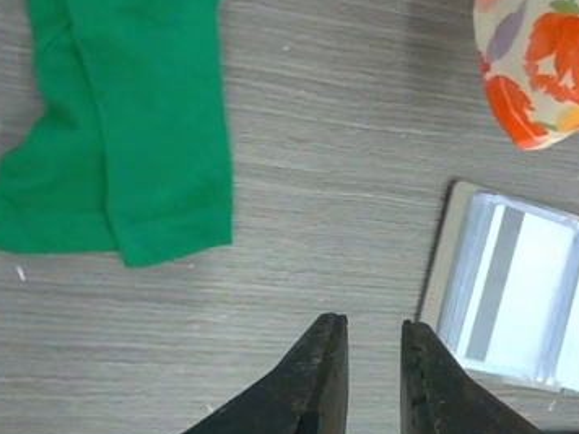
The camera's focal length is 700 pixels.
camera depth of the spot at pixel (47, 433) (millimeters): 342
pixel of the green cloth: (108, 101)
lens-to-spot at pixel (558, 122) distance (millimeters): 269
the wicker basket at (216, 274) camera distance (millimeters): No wicker basket in view.
